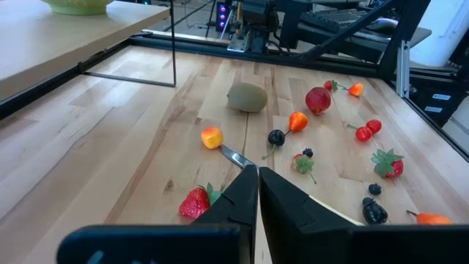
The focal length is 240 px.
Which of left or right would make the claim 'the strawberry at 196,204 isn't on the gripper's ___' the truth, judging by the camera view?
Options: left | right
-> right
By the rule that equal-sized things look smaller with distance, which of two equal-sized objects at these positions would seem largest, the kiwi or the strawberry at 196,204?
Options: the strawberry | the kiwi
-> the strawberry
